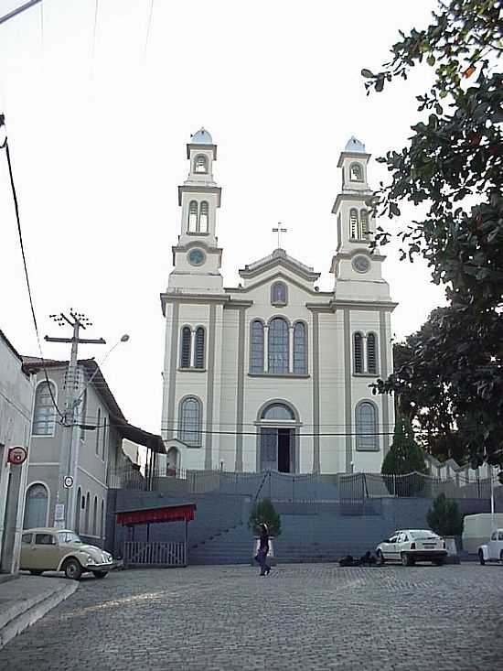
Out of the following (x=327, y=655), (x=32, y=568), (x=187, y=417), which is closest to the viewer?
(x=327, y=655)

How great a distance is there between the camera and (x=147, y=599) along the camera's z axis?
48.8ft

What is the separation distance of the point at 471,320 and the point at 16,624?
7.06 metres

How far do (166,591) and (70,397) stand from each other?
10496 millimetres

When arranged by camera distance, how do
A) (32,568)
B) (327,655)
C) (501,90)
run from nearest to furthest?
(501,90)
(327,655)
(32,568)

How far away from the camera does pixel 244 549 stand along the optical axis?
1210 inches

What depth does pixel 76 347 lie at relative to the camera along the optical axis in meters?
26.3

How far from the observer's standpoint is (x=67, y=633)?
10555 mm

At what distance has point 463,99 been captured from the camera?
7340 millimetres

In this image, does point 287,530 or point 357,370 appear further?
point 357,370

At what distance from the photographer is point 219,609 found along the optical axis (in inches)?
512

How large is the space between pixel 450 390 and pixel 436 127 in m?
3.30

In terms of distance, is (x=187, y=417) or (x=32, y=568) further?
(x=187, y=417)

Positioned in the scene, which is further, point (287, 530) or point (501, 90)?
point (287, 530)

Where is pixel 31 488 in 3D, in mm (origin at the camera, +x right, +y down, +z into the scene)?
(-7453, 5176, 27609)

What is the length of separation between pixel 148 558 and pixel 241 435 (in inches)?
640

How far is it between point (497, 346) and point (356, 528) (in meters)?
25.6

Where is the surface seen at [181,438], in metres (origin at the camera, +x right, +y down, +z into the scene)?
(-3.55, 5.20, 41.34)

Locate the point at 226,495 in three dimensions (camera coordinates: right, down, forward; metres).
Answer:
(-1.08, 6.88, 35.03)

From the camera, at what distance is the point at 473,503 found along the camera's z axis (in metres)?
35.4

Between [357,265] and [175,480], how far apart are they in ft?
53.5

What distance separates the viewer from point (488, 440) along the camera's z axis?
29.9ft

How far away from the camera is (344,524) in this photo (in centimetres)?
3316
